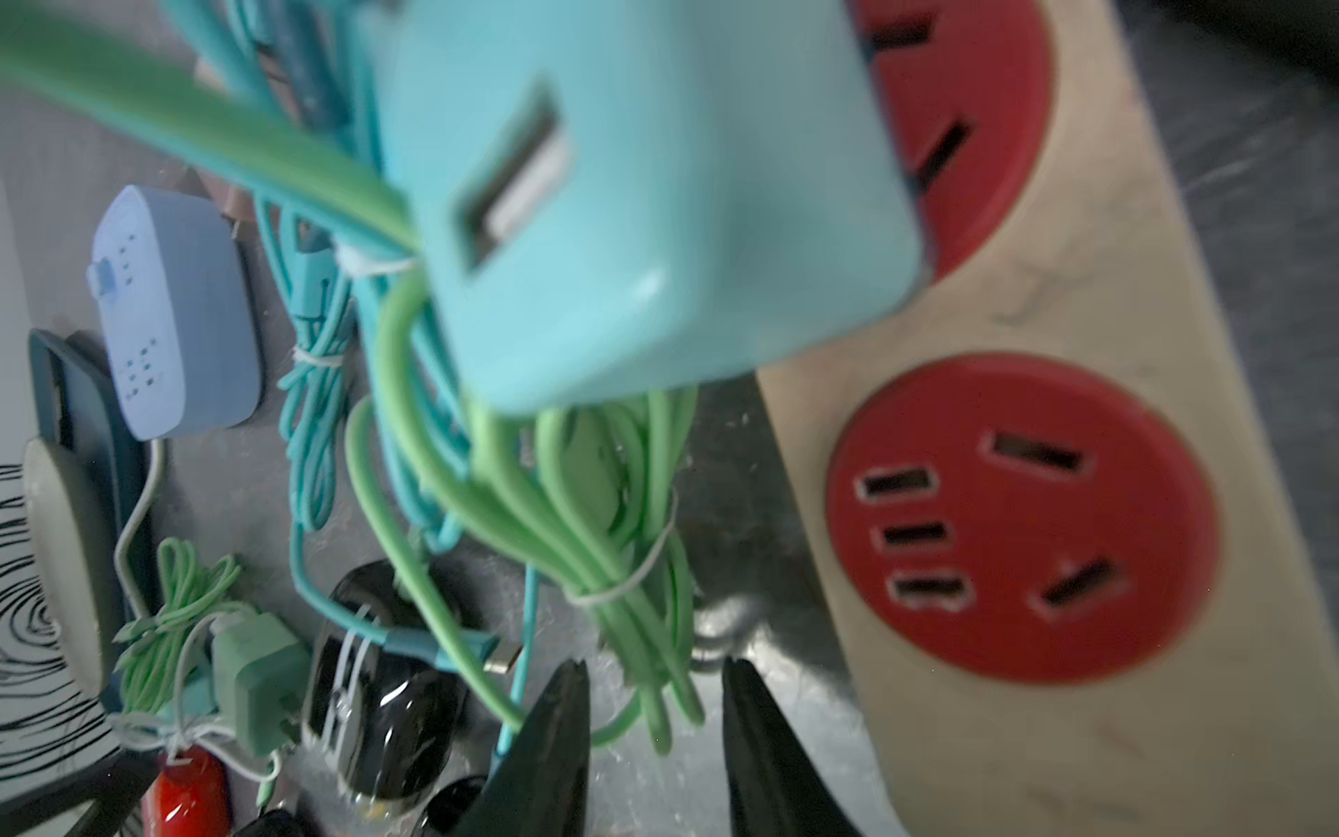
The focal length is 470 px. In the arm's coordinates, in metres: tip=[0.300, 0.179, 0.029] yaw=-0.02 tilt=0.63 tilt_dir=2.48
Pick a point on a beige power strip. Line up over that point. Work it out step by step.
Beige power strip: pixel (1015, 327)
Spot straight below the gripper: (658, 683)
Error right in the image ≈ 0.053 m
Error up in the image ≈ 0.064 m
Image right, in the arm's axes = (cos(yaw), sin(yaw)) = (cos(-0.02), sin(-0.02)) = (1.000, -0.020)
Image up, in the arm's axes = (-sin(yaw), cos(yaw)) = (0.020, 1.000)
Move = error right * image right + error up * image up = 0.053 * (1.000, -0.020) + 0.064 * (0.020, 1.000) = (0.054, 0.063) m
Target = tip + move = (0.300, 0.179) + (0.054, 0.063) = (0.354, 0.242) m
Length of the move = sqrt(0.054^2 + 0.063^2) = 0.083 m
Lined up to begin with (within 0.02 m)? 0.083 >= 0.02, so no
